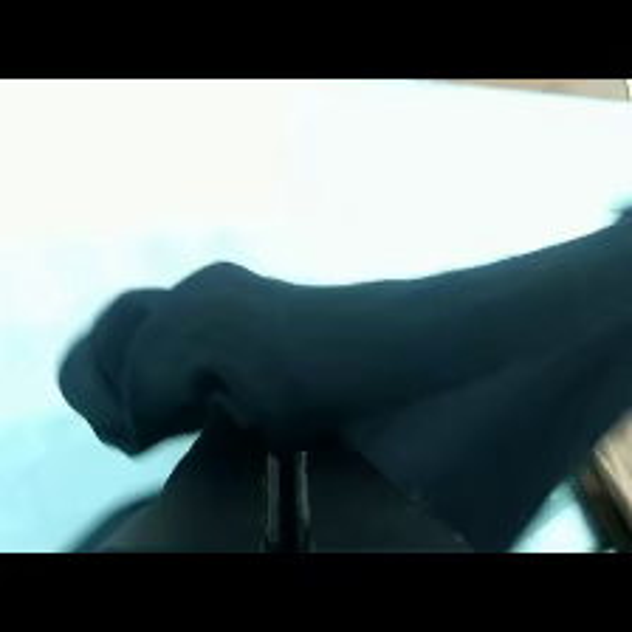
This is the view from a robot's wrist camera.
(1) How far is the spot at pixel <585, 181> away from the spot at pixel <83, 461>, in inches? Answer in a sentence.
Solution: The spot at pixel <585, 181> and the spot at pixel <83, 461> sit about 40.1 inches from each other.
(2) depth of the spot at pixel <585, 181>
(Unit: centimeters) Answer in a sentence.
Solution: The distance from the camera to the spot at pixel <585, 181> is 117.9 centimeters.
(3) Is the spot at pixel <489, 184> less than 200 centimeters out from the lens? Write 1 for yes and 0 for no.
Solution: 1
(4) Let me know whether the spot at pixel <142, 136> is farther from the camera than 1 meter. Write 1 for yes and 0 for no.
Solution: 0
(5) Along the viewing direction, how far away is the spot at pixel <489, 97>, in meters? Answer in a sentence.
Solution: From the viewpoint of this photo, the spot at pixel <489, 97> is 1.133 meters away.
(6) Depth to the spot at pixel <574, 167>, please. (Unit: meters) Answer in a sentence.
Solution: Relative to the camera, the spot at pixel <574, 167> sits at a depth of 1.181 meters.
